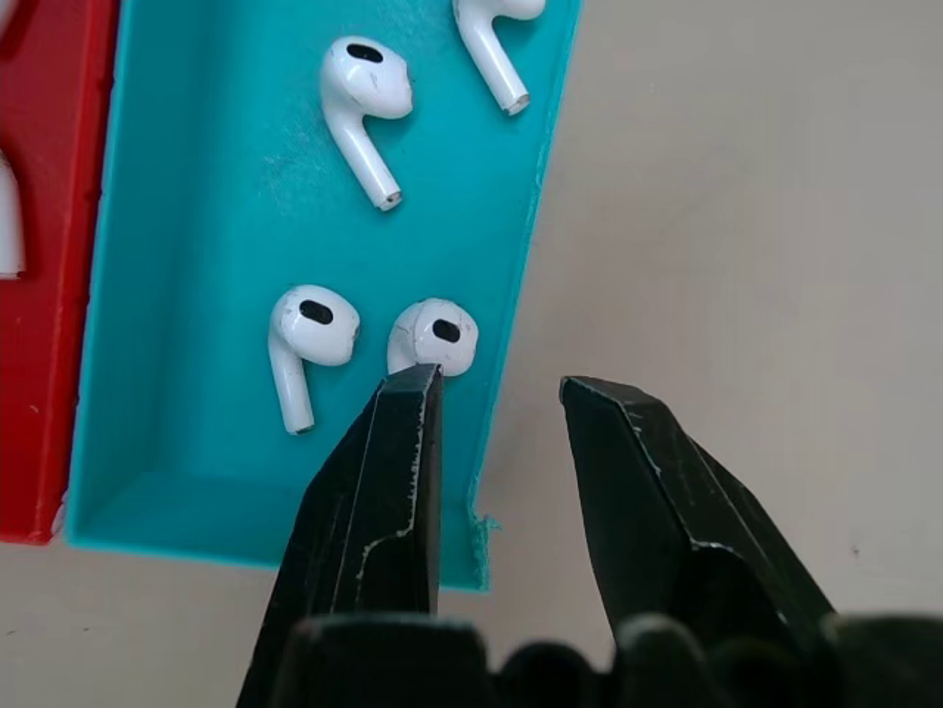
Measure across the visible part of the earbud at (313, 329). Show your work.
Actual size ~ 2.9 cm
Opposite edges: (278, 394), (334, 292)
Size in pixels = sqrt((334 - 278)**2 + (394 - 292)**2) = 116 px
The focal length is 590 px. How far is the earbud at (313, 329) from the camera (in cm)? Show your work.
Depth = focal length * actual size / size in pixels = 590 * 2.9 / 116 = 14.8 cm
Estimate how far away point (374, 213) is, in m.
0.145
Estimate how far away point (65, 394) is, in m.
0.122
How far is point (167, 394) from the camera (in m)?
0.140
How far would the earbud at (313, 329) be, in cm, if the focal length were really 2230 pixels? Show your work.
Depth = focal length * actual size / size in pixels = 2230 * 2.9 / 116 = 55.8 cm
